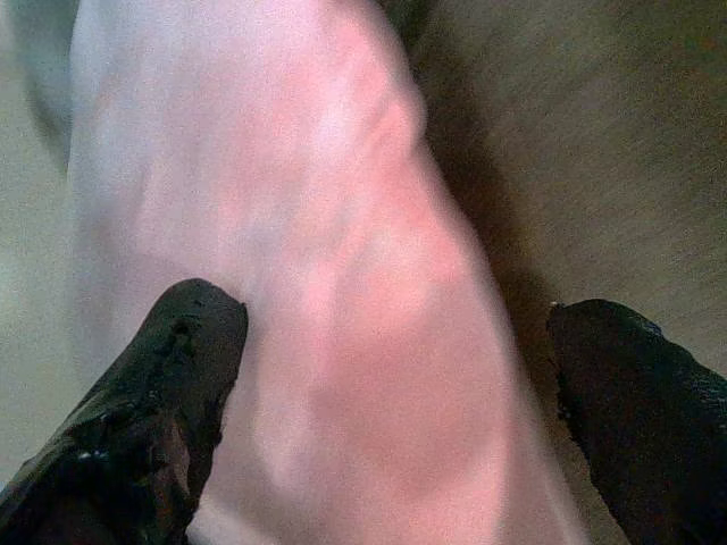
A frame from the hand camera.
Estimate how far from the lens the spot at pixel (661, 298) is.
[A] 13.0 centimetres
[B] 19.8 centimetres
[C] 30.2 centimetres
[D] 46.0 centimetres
A
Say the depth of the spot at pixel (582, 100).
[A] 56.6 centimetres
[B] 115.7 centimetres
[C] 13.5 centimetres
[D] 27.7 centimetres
C
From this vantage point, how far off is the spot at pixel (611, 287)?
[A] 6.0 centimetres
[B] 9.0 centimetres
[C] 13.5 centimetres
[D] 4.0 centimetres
C
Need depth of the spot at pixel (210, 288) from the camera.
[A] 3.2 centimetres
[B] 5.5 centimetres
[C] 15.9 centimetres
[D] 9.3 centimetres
D
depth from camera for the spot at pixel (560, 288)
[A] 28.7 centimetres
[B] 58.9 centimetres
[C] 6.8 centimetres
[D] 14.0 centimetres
D
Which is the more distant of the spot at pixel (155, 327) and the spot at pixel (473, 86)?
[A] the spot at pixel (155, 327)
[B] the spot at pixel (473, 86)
B
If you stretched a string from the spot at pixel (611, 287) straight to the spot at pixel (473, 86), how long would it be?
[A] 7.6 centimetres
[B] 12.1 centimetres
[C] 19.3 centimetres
A
